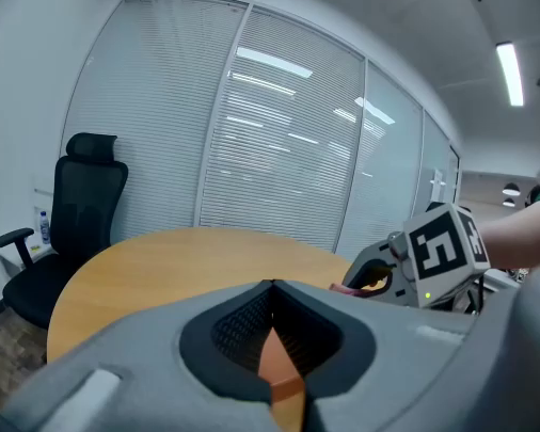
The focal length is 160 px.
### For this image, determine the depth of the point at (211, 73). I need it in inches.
~31.1 inches

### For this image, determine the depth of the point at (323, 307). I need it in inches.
~2.7 inches

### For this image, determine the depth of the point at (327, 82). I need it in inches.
~38.6 inches

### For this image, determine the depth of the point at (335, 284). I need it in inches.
~8.8 inches

